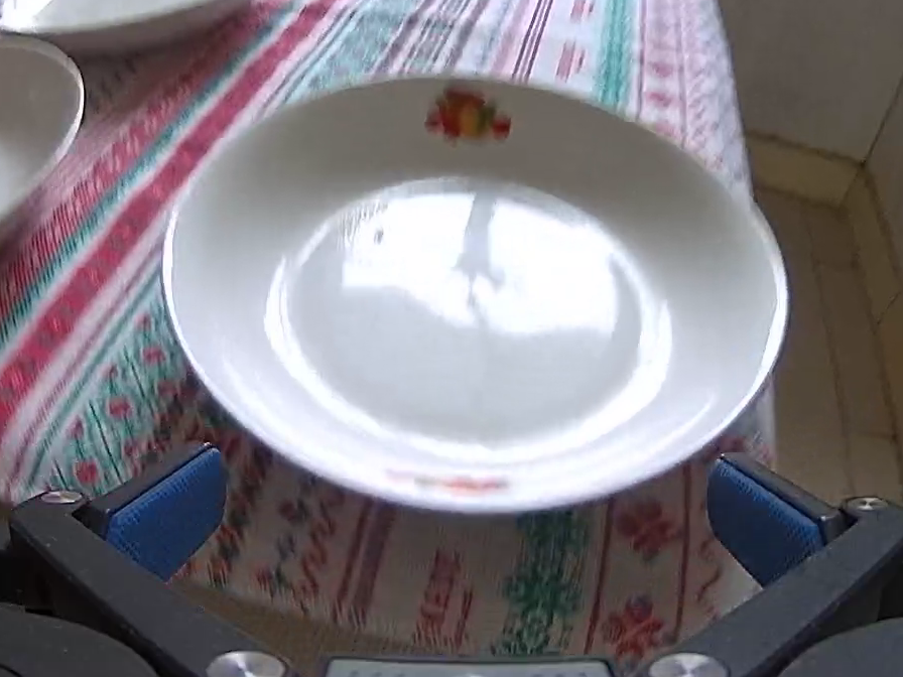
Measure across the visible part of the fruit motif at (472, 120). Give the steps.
Physical size ~ 3.0 cm
Edges: (436, 103), (505, 137)
Size in the image = sqrt((505 - 436)**2 + (137 - 103)**2) = 77 px
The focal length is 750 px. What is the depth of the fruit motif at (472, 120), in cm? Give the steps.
Depth = focal length * physical size / size in the image = 750 * 3.0 / 77 = 29.2 cm
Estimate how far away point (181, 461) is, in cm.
11.5
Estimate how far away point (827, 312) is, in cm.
107.9
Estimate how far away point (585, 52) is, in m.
0.37
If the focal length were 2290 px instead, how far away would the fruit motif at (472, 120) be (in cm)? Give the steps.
Depth = focal length * physical size / size in the image = 2290 * 3.0 / 77 = 89.2 cm
